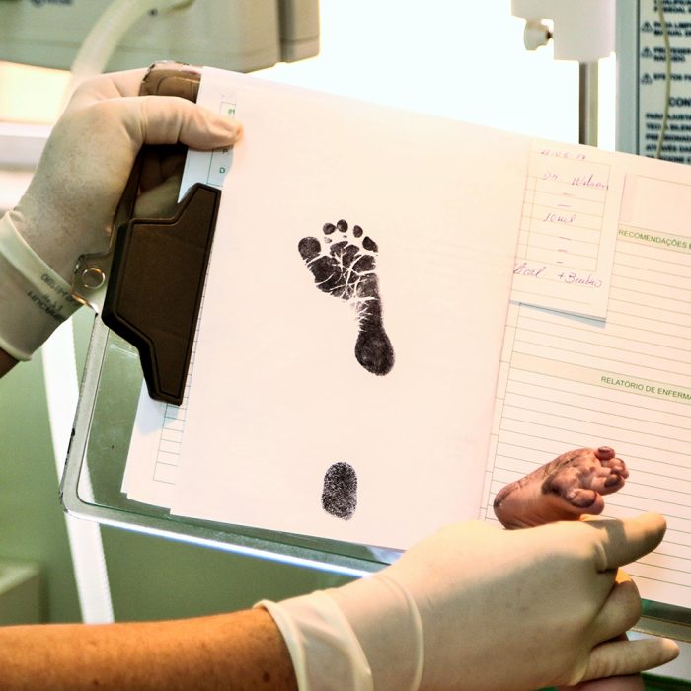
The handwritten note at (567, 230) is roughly 1.9 in across.
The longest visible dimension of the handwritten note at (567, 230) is 3.2 in.
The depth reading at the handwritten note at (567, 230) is 25.7 in.
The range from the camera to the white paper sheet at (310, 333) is 24.8 in.
